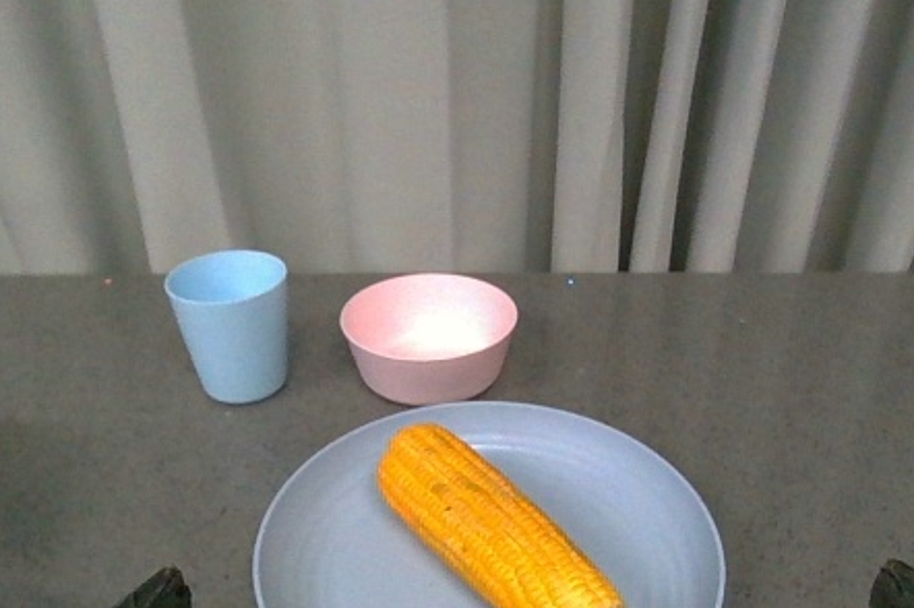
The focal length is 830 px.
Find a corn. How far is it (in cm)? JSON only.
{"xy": [470, 515], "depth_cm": 38.2}
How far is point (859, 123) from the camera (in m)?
0.669
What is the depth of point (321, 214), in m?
0.718
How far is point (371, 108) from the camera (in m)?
0.631
